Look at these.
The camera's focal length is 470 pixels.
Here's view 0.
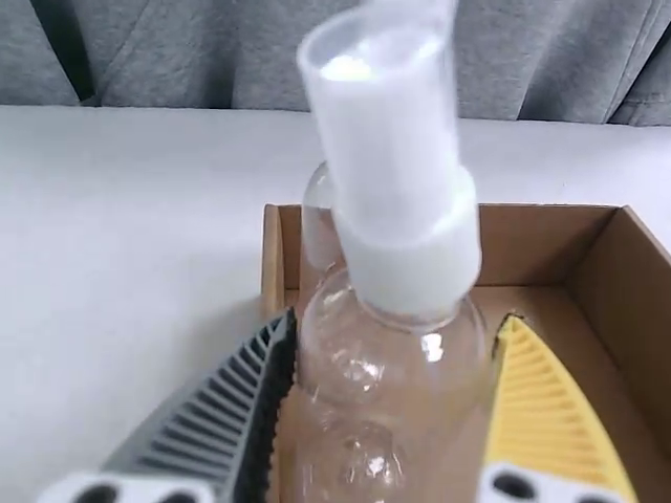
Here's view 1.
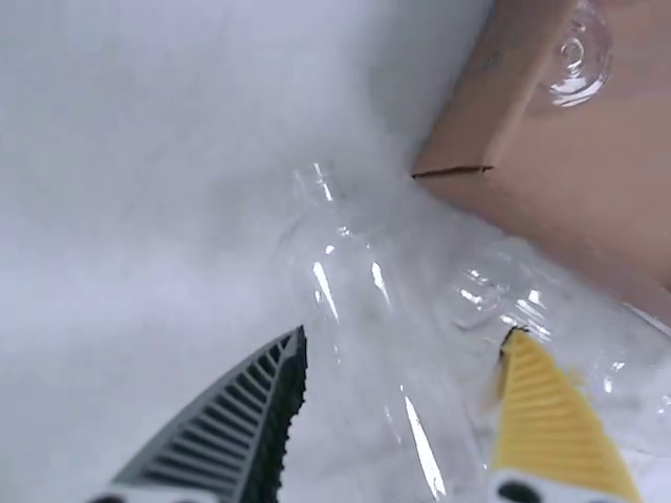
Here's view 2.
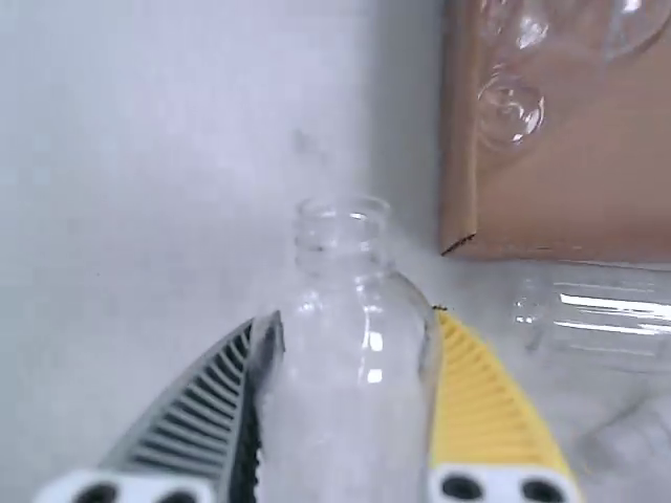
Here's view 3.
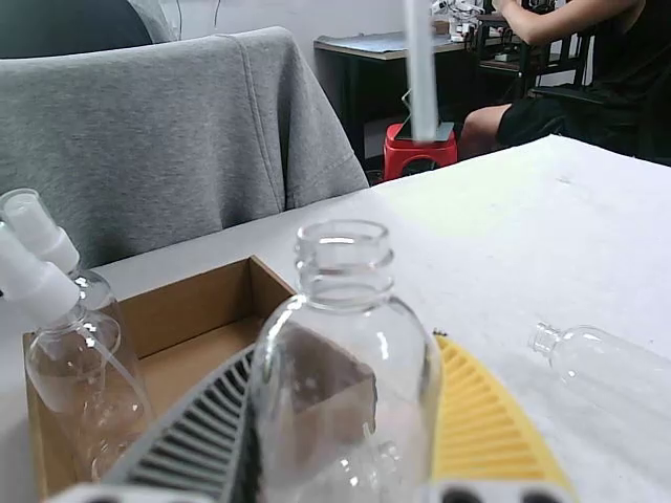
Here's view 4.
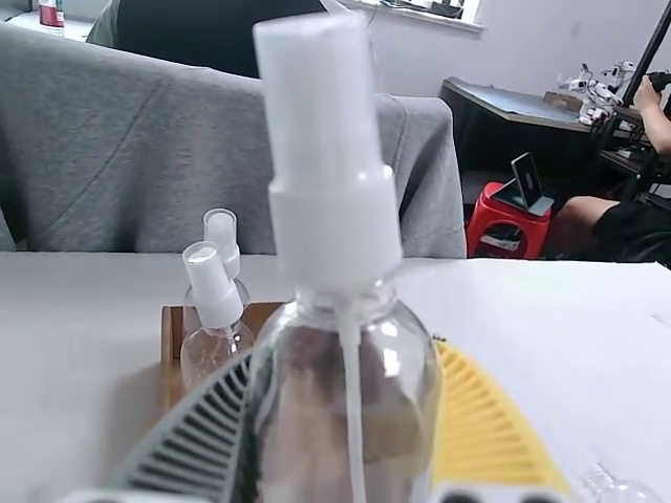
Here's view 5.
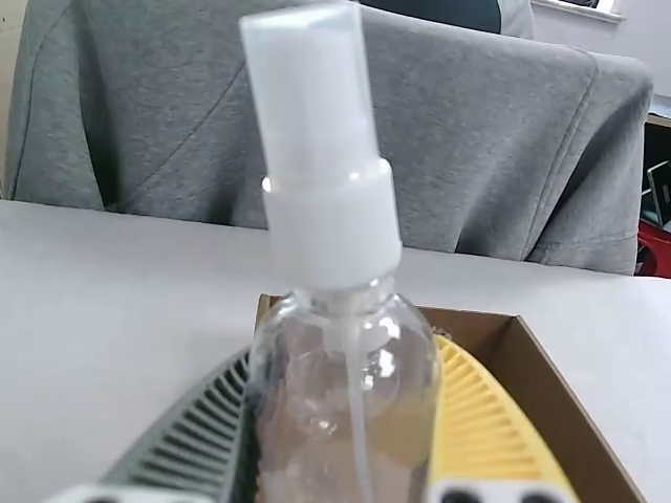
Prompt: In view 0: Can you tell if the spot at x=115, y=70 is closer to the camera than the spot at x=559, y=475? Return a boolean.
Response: False

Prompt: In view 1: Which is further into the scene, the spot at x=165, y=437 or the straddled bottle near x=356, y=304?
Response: The straddled bottle near x=356, y=304.

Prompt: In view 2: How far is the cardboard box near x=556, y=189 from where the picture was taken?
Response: 20.3 cm.

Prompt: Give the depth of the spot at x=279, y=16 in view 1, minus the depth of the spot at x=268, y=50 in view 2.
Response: -7.2 cm.

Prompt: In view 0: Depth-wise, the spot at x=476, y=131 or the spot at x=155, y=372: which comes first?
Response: The spot at x=155, y=372.

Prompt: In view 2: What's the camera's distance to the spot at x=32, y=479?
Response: 20.4 cm.

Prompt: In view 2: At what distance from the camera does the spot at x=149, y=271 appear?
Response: 20.9 cm.

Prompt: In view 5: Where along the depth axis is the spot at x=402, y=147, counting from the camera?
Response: 42.1 cm.

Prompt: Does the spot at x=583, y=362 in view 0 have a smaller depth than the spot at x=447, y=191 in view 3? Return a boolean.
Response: True

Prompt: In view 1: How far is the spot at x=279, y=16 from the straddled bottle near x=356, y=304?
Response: 9.3 cm.

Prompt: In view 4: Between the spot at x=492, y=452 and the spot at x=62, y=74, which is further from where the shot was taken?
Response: The spot at x=62, y=74.

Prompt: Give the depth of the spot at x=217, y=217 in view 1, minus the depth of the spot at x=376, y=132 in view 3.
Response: -217.5 cm.

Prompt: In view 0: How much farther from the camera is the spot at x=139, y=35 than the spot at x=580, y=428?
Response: 25.0 cm.

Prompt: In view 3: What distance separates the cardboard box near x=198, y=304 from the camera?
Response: 39.6 cm.

